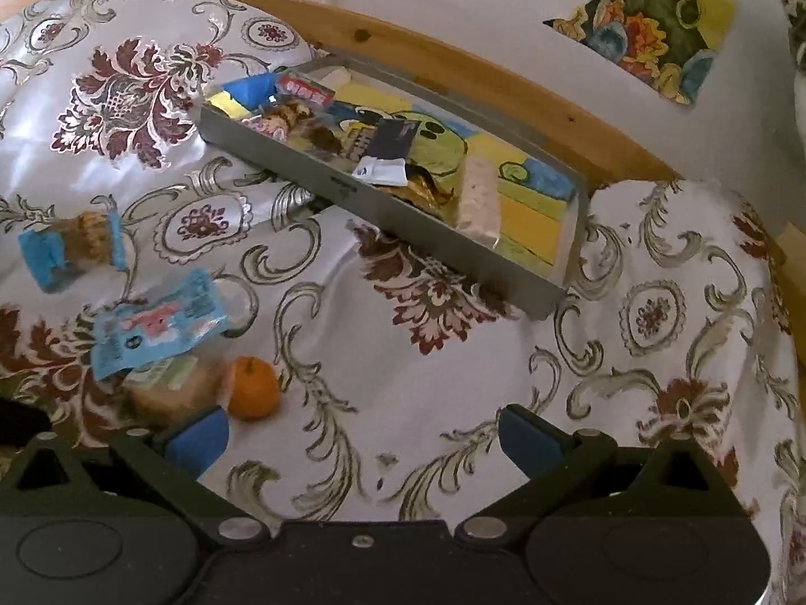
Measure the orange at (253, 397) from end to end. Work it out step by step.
Physical size ≈ 3.8 cm
Opposite edges: (253, 421), (255, 357)
Apparent size = √((255 - 253)² + (421 - 357)²) = 64 px
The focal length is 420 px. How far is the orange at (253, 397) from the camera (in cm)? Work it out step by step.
Depth = focal length · physical size / apparent size = 420 · 3.8 / 64 = 24.9 cm
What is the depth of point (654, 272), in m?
0.307
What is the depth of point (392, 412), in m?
0.256
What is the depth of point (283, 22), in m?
0.438
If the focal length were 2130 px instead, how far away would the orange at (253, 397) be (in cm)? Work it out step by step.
Depth = focal length · physical size / apparent size = 2130 · 3.8 / 64 = 126.5 cm
